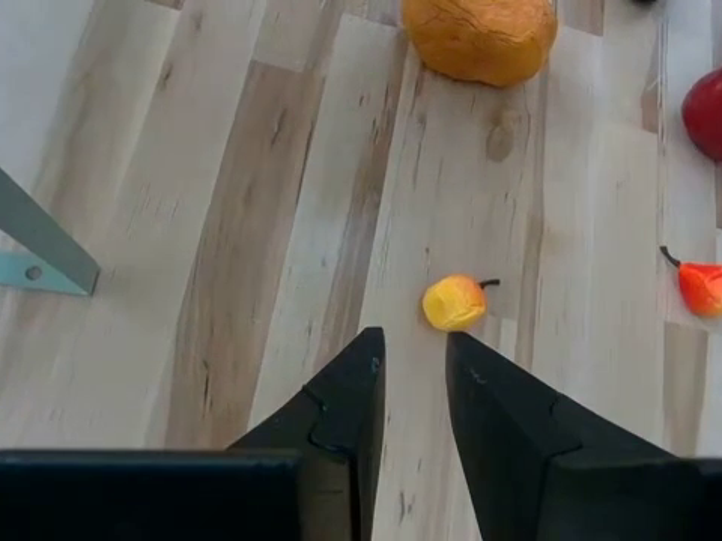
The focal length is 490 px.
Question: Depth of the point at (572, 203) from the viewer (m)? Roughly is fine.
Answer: 0.30 m

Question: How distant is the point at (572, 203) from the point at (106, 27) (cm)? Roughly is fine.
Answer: 29 cm

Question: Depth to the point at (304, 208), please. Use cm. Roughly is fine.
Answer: 27 cm

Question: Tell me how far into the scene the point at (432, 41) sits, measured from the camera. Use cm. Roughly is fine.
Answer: 28 cm

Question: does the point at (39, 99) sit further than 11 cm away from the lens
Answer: yes

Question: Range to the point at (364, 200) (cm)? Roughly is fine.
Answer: 27 cm

